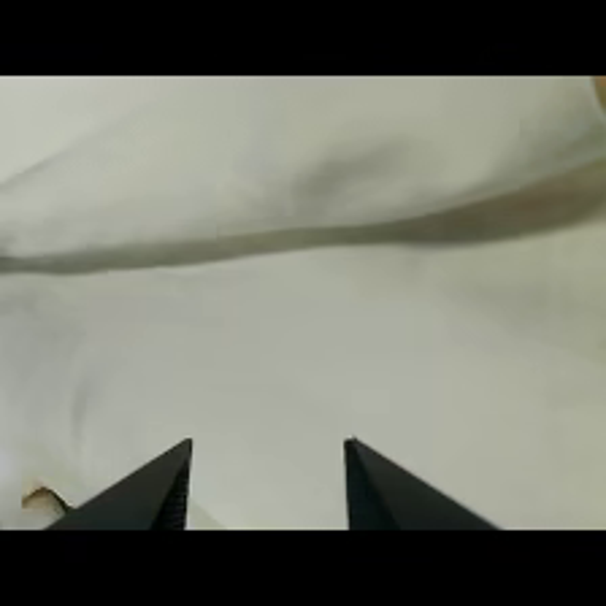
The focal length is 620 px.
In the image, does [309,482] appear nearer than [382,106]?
No

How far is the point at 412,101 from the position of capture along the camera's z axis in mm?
199

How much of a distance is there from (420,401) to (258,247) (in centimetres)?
9.4

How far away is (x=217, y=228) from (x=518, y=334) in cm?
14.0

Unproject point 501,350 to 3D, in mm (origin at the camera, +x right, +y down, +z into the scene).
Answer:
(78, 4, 204)

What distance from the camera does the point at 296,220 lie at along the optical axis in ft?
0.812

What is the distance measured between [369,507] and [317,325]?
10.2cm

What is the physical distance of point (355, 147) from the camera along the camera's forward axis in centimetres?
21.8

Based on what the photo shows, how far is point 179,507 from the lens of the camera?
0.177 metres

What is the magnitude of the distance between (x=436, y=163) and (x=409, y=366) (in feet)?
0.243

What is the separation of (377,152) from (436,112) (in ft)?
0.082

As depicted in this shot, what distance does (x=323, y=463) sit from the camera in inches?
11.05

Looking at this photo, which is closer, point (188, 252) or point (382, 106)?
point (382, 106)

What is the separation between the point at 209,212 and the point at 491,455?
0.157m

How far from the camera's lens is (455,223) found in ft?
0.660

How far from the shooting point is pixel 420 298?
0.219 meters

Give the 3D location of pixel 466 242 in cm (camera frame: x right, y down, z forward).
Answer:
(6.6, -3.1, 20.1)

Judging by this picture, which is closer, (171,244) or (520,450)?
(520,450)

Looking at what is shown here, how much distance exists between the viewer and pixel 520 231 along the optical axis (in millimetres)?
188

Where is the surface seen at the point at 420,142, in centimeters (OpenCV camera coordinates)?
(5.1, -6.3, 20.1)

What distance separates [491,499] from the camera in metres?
0.224
